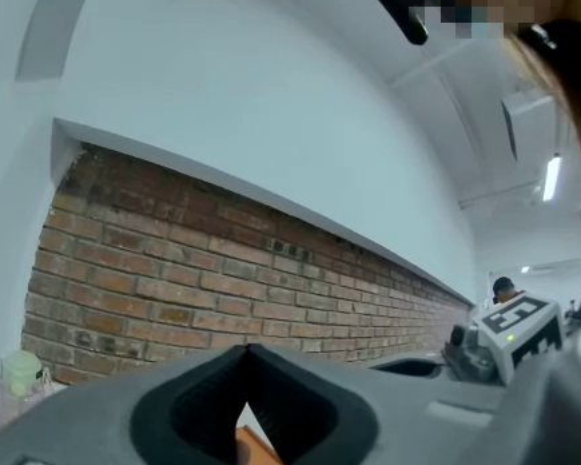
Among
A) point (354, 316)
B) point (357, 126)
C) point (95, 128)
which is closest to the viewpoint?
point (95, 128)

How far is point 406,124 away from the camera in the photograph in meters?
1.79

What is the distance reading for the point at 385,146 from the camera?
1235mm

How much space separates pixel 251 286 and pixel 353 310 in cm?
57.8

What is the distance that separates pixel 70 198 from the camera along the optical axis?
0.35m

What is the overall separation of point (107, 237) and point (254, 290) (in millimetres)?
479

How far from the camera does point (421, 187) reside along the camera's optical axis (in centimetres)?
158.1

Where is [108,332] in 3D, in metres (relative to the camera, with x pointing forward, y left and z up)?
(0.351, 0.462, -0.257)

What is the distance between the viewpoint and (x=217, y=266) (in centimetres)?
58.3

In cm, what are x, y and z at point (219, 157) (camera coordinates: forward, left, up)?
(49.5, 18.0, 20.3)

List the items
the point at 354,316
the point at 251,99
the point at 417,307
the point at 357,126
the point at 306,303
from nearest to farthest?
the point at 251,99, the point at 306,303, the point at 354,316, the point at 357,126, the point at 417,307

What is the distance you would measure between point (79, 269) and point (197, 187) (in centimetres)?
42.0

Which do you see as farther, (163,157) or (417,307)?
(417,307)

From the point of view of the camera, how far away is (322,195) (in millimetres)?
720

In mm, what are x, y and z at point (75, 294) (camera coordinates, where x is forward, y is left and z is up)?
(317, 537, -151)

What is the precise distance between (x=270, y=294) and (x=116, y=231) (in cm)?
52.7

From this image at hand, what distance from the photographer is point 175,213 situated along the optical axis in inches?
20.98

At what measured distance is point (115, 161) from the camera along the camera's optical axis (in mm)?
441

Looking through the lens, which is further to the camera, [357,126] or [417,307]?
[417,307]

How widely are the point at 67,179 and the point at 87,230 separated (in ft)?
0.55

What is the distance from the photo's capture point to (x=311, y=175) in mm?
705

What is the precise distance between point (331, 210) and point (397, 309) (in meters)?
0.99
